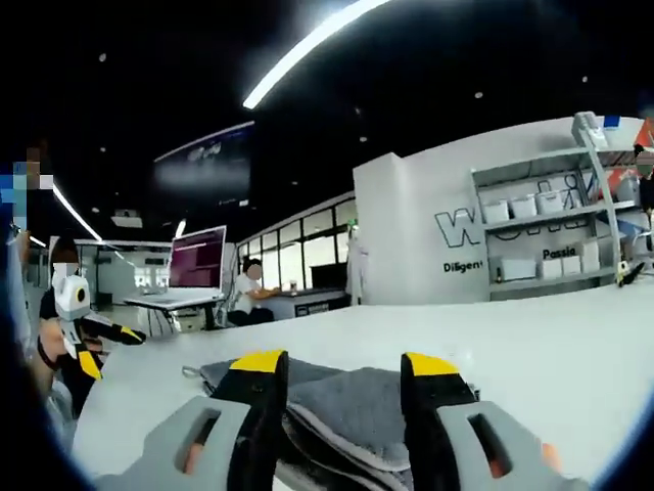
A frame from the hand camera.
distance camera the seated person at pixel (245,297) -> Somewhere near 2505 mm.
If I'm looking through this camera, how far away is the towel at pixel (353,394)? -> 166 mm or so.
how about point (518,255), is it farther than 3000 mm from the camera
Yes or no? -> no
